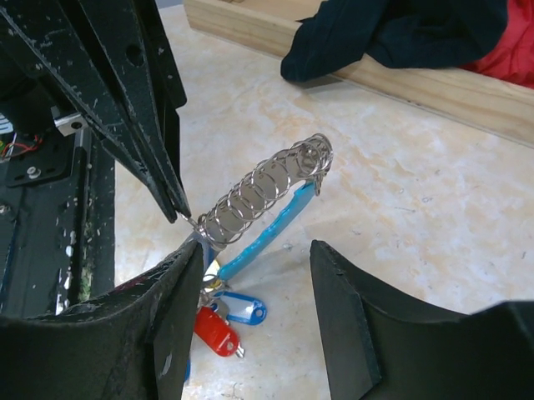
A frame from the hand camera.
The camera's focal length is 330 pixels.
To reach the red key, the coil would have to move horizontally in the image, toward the left.
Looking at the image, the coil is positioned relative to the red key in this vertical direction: up.
